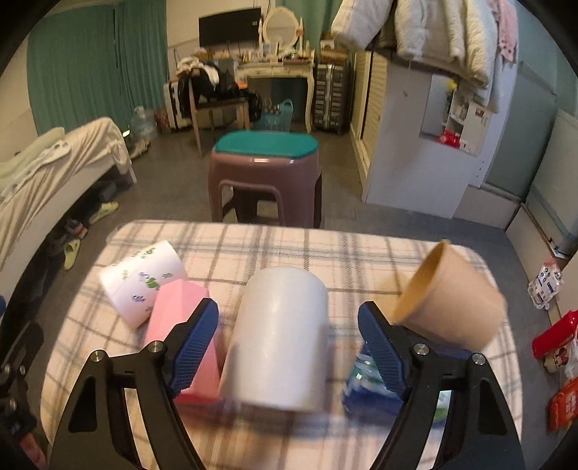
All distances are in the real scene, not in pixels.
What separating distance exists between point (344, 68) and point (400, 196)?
1.370 m

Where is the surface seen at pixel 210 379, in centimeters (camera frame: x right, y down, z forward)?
(-5.6, 9.7, 13.0)

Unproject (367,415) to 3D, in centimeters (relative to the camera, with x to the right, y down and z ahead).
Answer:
(6.5, 14.3, 13.5)

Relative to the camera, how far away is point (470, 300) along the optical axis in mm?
129

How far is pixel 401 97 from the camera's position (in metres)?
0.727

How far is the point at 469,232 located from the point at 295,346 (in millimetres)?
1478

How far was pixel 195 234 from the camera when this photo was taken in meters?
0.278

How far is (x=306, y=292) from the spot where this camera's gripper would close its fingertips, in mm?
25

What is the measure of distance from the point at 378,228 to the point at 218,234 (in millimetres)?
960

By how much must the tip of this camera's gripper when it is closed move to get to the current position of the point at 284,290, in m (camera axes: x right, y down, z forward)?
(-0.004, -0.005, 0.019)

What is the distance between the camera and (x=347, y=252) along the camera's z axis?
25.8 cm

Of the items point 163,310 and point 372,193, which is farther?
point 372,193

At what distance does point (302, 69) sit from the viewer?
1.555 meters

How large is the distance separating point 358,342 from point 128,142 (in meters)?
3.053

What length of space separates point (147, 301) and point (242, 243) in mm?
134

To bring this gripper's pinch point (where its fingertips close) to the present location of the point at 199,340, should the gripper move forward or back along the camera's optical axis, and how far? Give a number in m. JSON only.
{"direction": "back", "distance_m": 0.047}

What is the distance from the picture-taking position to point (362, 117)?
4.883 feet

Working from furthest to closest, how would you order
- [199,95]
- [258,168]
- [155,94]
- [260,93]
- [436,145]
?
[155,94], [260,93], [199,95], [436,145], [258,168]

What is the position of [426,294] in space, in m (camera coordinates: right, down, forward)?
(0.102, 0.038, 0.139)

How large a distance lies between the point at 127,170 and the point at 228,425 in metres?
1.755

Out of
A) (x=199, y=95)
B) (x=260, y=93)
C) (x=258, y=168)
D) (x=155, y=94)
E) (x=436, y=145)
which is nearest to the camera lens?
(x=258, y=168)

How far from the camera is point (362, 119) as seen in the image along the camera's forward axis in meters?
1.499

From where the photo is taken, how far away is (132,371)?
0.053m

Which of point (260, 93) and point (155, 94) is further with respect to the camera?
point (155, 94)

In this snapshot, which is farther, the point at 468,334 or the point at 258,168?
the point at 258,168

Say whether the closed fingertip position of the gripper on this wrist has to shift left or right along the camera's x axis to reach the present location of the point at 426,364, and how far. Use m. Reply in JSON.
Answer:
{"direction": "right", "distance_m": 0.047}

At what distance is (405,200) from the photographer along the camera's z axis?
112.6 cm
